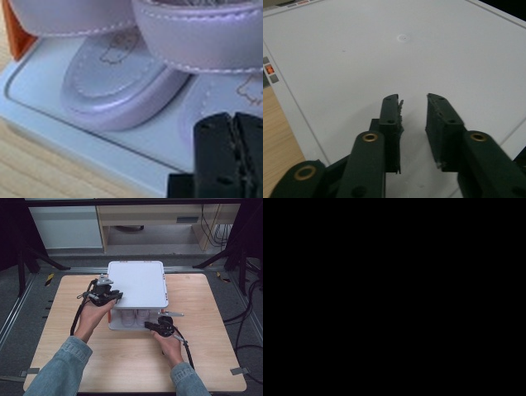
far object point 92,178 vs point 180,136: Point 92,178.
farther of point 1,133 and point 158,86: Point 1,133.
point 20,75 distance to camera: 8.9 inches.
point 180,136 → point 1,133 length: 4.3 inches.
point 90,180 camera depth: 6.8 inches.
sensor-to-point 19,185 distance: 7.6 inches.
